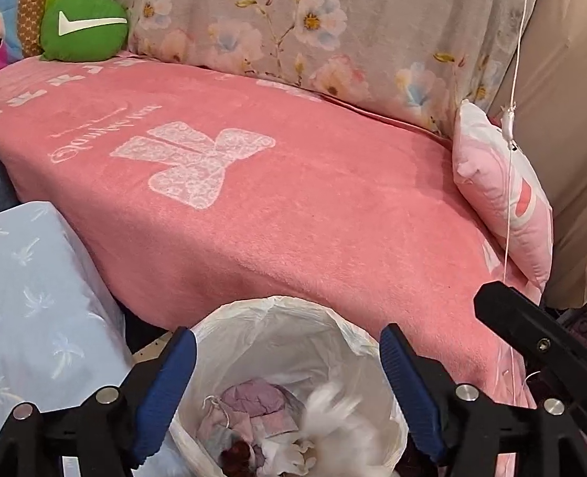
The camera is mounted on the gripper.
1. What distance separates the surface at 314,374 from the camera, in inches? Just the number.
17.0
2. Need to know the nearer one: the surface at 360,390 or the surface at 539,239.
surface at 360,390
3. Seen from the camera, which is farther off, the surface at 210,290 or the surface at 370,114?
surface at 370,114
